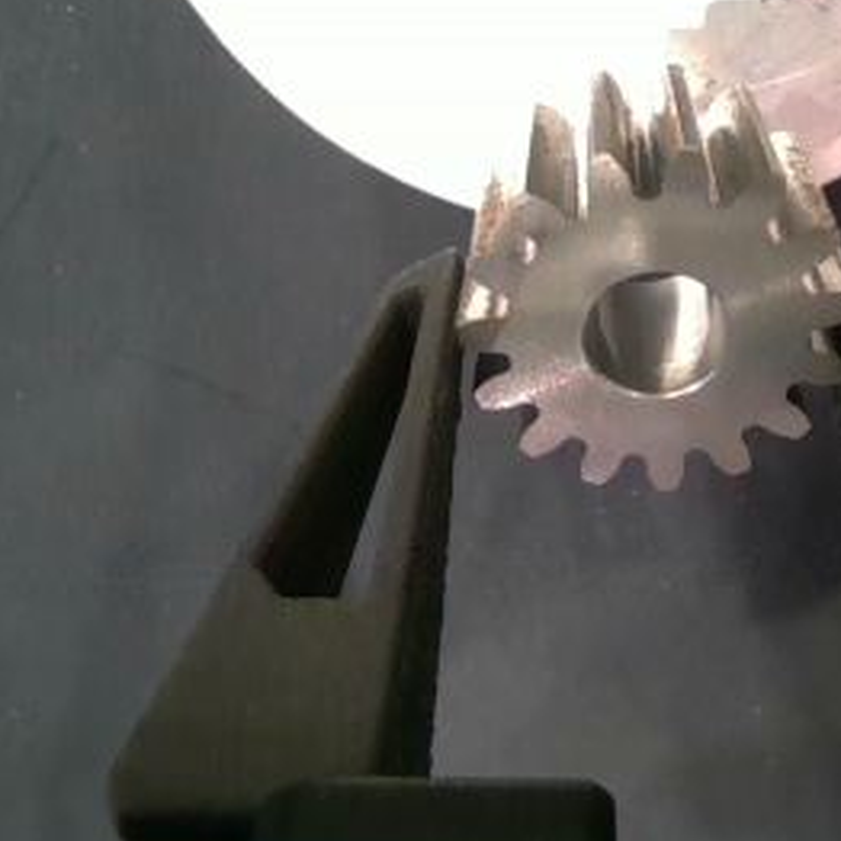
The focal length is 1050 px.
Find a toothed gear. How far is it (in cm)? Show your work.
Pixel: (653, 354)
Edge pixels: (635, 453), (693, 108)
Size in the image = sqrt((693 - 635)^2 + (453 - 108)^2) = 350 px
True size ≈ 3.9 cm
Distance from the camera = focal length * true size / size in the image = 1050 * 3.9 / 350 = 11.7 cm
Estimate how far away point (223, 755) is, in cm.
6.7
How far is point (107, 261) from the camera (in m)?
0.178
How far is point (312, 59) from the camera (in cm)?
15.0
